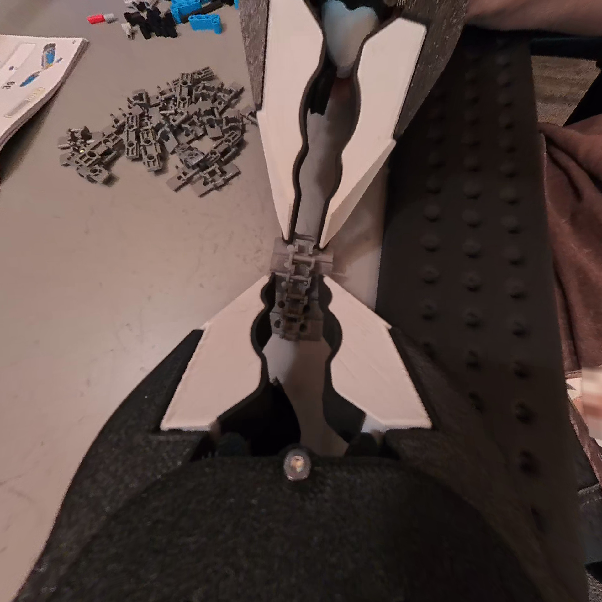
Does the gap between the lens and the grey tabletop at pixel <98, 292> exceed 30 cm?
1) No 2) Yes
1
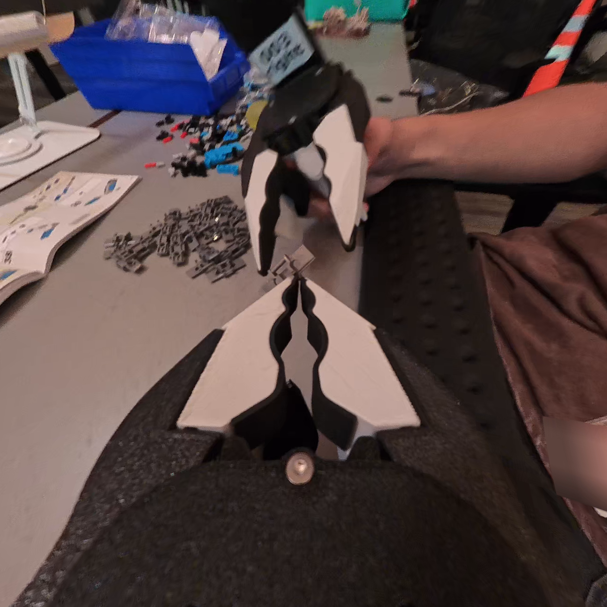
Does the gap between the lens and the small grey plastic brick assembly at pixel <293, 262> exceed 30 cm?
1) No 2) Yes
1
